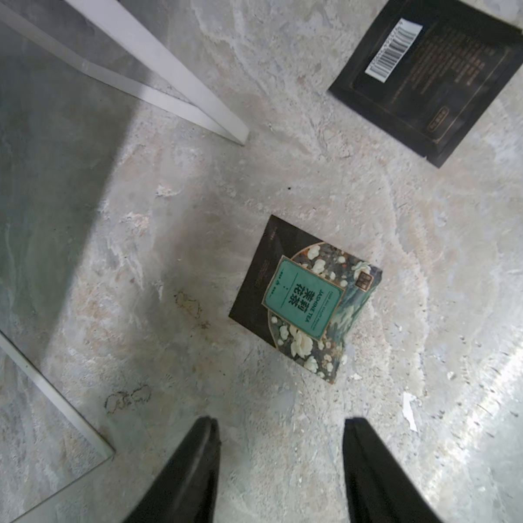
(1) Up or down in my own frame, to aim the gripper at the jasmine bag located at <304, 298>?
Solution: Shift down.
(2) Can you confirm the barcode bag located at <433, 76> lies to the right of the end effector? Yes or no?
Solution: yes
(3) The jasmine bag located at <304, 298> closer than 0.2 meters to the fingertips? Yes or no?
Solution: yes
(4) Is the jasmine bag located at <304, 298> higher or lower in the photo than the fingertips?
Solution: The jasmine bag located at <304, 298> is higher in the photo.
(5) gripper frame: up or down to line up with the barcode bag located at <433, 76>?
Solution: It's up in the gripper's frame.
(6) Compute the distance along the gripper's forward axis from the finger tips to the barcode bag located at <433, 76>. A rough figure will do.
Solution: Something like 15 centimeters.
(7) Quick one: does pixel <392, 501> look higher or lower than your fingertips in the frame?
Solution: Pixel <392, 501> is lower in the frame.
